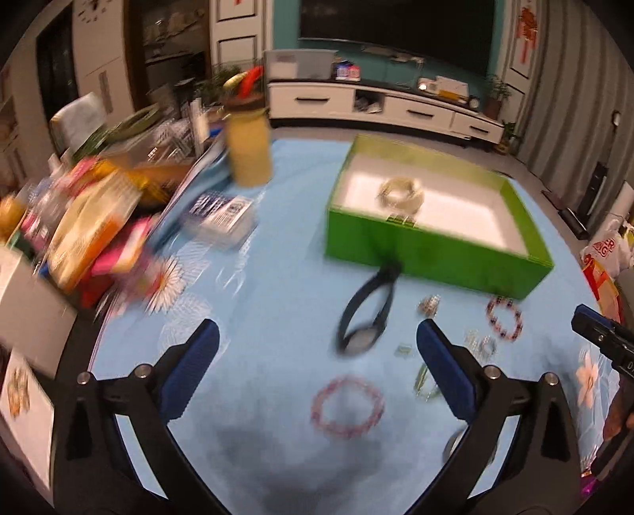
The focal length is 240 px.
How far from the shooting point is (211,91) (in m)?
1.421

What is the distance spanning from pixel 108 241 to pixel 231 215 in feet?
0.473

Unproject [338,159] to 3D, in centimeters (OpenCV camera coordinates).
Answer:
(3.9, -17.0, 42.9)

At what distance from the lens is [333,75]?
1.451 m

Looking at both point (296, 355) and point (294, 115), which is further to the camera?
point (294, 115)

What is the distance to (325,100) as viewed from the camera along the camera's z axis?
1.497 metres

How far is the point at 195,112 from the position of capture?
0.981 feet

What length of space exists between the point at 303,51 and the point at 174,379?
5.931ft

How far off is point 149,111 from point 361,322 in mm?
512

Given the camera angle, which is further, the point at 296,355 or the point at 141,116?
the point at 141,116

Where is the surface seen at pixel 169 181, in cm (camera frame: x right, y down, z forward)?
(-23.4, -11.0, 32.3)

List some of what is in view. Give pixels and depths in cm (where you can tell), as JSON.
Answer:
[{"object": "black watch", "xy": [366, 312], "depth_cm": 22.8}, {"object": "pale bracelet", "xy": [400, 193]}, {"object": "TV cabinet", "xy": [380, 106], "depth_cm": 158.9}, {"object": "yellow jar", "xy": [249, 148], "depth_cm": 32.0}, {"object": "pink bead bracelet", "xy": [348, 408]}, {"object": "card box", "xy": [222, 218], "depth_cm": 26.4}]

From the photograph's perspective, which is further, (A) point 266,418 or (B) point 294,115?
(B) point 294,115

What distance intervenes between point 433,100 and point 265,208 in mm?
1843

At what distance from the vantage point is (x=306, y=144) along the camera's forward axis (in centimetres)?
46.5

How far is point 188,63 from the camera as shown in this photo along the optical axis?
233.9 cm

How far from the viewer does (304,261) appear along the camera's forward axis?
0.878ft

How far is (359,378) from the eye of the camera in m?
0.184
